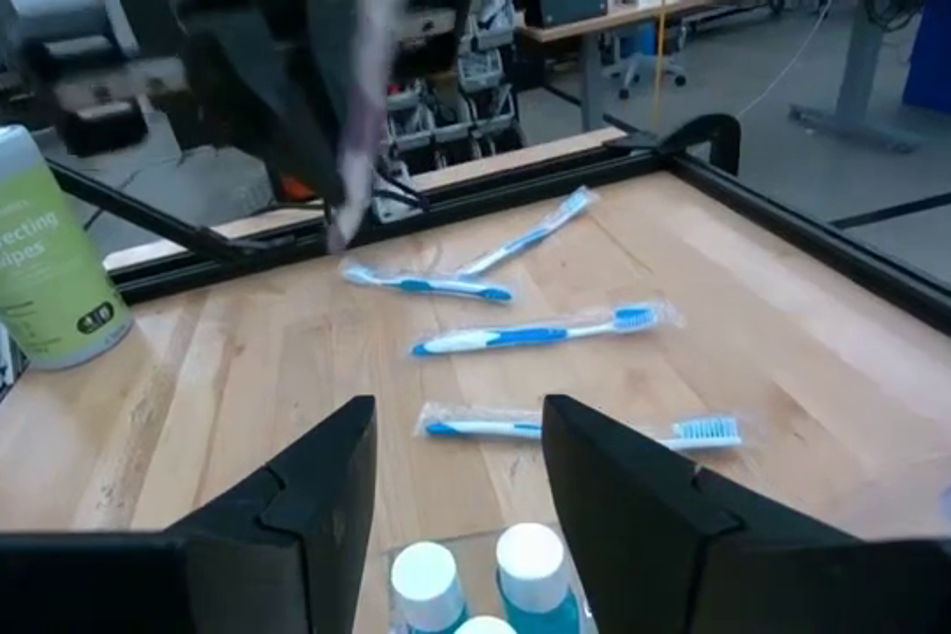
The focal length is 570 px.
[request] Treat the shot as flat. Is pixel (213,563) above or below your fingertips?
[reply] below
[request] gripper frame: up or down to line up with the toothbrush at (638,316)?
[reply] down
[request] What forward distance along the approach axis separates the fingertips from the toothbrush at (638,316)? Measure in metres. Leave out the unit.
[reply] 0.307
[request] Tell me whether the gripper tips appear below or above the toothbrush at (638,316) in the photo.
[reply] below
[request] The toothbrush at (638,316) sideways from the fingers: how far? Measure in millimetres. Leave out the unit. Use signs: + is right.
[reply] 166
